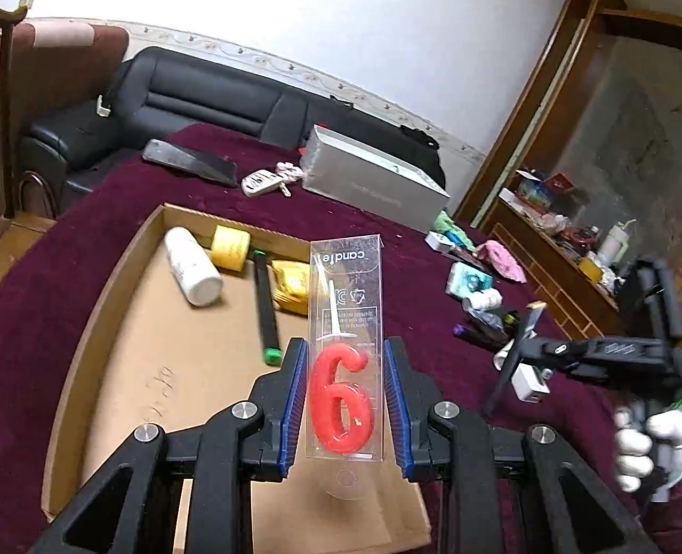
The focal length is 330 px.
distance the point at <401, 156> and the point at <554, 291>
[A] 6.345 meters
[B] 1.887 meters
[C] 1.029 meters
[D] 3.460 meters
[C] 1.029 meters
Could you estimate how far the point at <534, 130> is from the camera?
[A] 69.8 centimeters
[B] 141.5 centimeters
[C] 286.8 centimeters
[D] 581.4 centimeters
[B] 141.5 centimeters
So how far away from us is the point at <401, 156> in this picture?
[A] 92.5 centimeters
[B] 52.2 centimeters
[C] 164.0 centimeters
[C] 164.0 centimeters
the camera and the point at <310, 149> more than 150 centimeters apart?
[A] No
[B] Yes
[A] No
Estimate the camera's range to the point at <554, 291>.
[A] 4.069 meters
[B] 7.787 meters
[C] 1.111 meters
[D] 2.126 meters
[C] 1.111 meters
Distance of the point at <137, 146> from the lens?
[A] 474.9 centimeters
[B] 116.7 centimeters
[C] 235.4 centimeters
[B] 116.7 centimeters
